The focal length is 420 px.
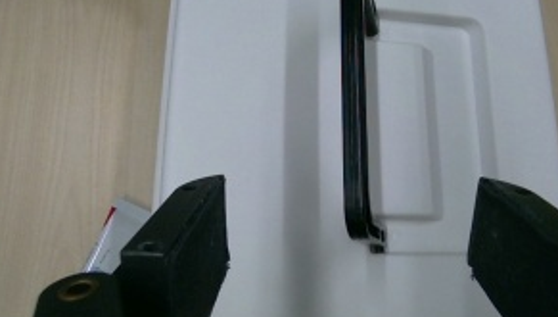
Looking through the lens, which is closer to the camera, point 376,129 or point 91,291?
point 91,291

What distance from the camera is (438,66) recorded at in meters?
0.191

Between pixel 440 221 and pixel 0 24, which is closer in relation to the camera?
pixel 440 221

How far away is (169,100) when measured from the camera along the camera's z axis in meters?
0.176

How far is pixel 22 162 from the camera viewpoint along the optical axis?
30.6cm

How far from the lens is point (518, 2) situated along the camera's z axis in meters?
0.201

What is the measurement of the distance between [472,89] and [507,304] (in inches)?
5.21

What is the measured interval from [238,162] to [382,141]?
2.42 inches

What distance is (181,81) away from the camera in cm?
17.8

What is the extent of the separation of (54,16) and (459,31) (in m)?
0.298

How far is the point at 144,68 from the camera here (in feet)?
1.091

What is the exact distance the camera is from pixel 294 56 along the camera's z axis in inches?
7.21

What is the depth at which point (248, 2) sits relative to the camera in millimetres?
188

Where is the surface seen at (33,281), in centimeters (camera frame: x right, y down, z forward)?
(-16.3, 8.2, 28.7)

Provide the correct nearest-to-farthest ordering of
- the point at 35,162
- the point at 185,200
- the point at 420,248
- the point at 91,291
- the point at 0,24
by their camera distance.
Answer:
the point at 91,291
the point at 185,200
the point at 420,248
the point at 35,162
the point at 0,24

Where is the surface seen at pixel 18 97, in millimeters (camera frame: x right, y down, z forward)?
(-189, -44, 318)

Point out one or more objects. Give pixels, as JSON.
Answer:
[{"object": "handle", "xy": [357, 106]}]

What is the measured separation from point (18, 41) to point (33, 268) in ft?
0.554
